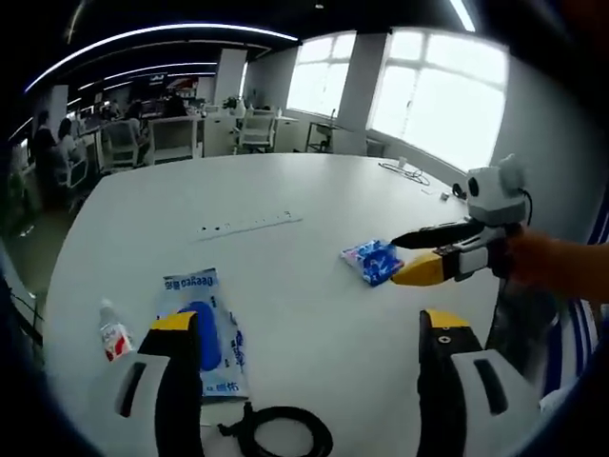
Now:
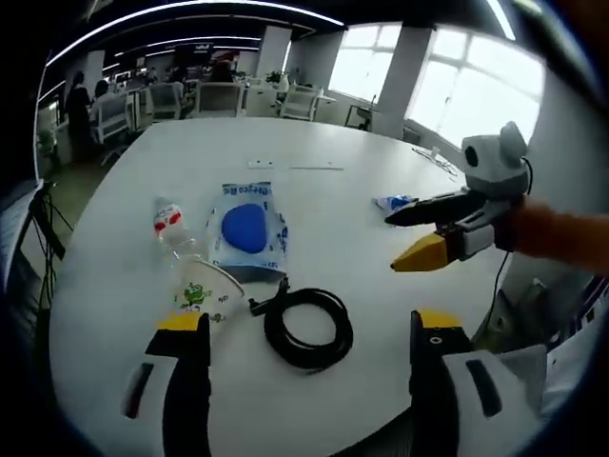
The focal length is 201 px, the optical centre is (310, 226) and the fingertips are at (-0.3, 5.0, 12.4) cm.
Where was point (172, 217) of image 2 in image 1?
[117, 344]
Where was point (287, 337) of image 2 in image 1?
[264, 454]
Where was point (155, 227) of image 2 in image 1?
[105, 352]
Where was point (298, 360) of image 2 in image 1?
out of view
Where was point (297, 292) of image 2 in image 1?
[265, 410]
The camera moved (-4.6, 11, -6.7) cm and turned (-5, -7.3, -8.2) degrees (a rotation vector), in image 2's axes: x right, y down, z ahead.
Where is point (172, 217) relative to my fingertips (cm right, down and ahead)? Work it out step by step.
Same point in image 1: (117, 344)
Lens distortion: too large to triangulate
Estimated depth ≈ 22.8 cm
Right of the camera ≈ -18.8 cm
Down from the camera ≈ -1.2 cm
Offset = (right, down, depth) - fingertips = (-18.8, -1.2, 22.8) - (-0.3, 5.0, 12.4) = (-18.5, -6.2, 10.4) cm
Between the fingers? no
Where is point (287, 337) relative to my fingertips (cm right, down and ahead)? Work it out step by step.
Same point in image 1: (264, 454)
Lens distortion: too large to triangulate
Estimated depth ≈ 20.0 cm
Right of the camera ≈ -2.5 cm
Down from the camera ≈ 12.5 cm
Offset = (right, down, depth) - fingertips = (-2.5, 12.5, 20.0) - (-0.3, 5.0, 12.4) = (-2.2, 7.5, 7.6) cm
Between the fingers? no
